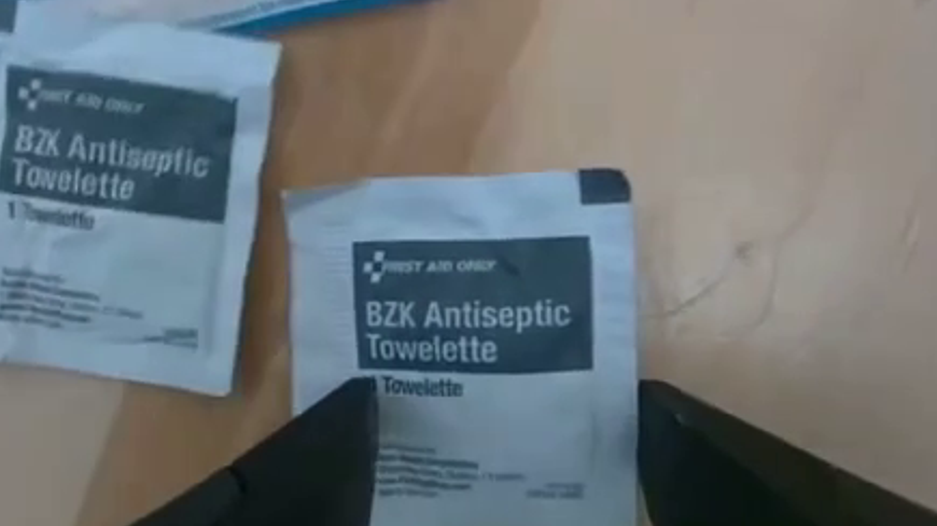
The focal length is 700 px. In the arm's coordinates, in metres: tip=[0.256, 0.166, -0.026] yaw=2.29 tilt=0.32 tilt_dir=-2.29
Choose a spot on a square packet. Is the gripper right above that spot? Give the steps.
Square packet: at (472, 348)
Spot straight below the gripper: (507, 406)
Error right in the image: about -0.006 m
Error up in the image: about 0.010 m
Image right, in the arm's axes = (cos(yaw), sin(yaw)) = (cos(2.29), sin(2.29)) = (-0.659, 0.752)
Image up, in the arm's axes = (-sin(yaw), cos(yaw)) = (-0.752, -0.659)
Move = error right * image right + error up * image up = -0.006 * (-0.659, 0.752) + 0.010 * (-0.752, -0.659) = (-0.004, -0.011) m
Goal = tip + move = (0.256, 0.166) + (-0.004, -0.011) = (0.252, 0.155) m
Distance to move = sqrt((-0.004)^2 + (-0.011)^2) = 0.012 m
Lined up (within 0.02 m)? 0.012 < 0.02, so yes
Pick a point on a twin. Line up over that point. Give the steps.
Twin: at (104, 199)
Spot straight below the gripper: (507, 406)
Error right in the image: about -0.059 m
Error up in the image: about 0.032 m
Image right, in the arm's axes = (cos(yaw), sin(yaw)) = (cos(2.29), sin(2.29)) = (-0.659, 0.752)
Image up, in the arm's axes = (-sin(yaw), cos(yaw)) = (-0.752, -0.659)
Move = error right * image right + error up * image up = -0.059 * (-0.659, 0.752) + 0.032 * (-0.752, -0.659) = (0.015, -0.065) m
Goal = tip + move = (0.256, 0.166) + (0.015, -0.065) = (0.271, 0.101) m
Distance to move = sqrt(0.015^2 + (-0.065)^2) = 0.067 m
Already lined up (within 0.02 m)? 0.067 >= 0.02, so no
